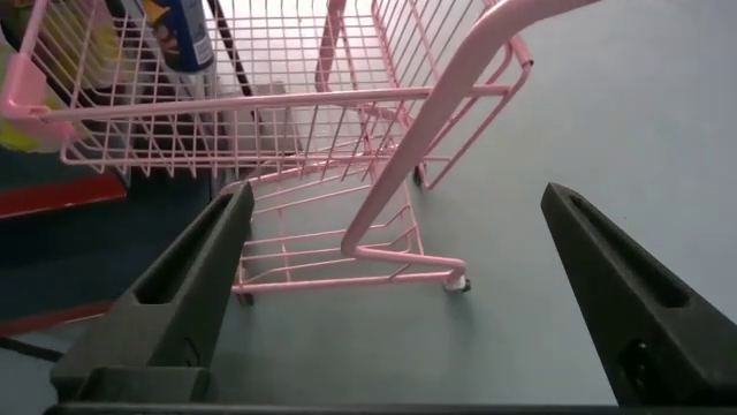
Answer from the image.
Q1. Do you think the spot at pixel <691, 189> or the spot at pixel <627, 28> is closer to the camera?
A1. the spot at pixel <691, 189>

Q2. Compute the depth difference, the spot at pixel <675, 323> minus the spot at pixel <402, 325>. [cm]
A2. -89.0 centimetres

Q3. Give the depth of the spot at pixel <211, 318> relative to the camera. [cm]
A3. 9.0 centimetres

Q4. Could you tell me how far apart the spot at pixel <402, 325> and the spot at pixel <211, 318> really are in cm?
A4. 92.2 centimetres

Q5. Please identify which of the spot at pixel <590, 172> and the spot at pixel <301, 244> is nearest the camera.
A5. the spot at pixel <301, 244>

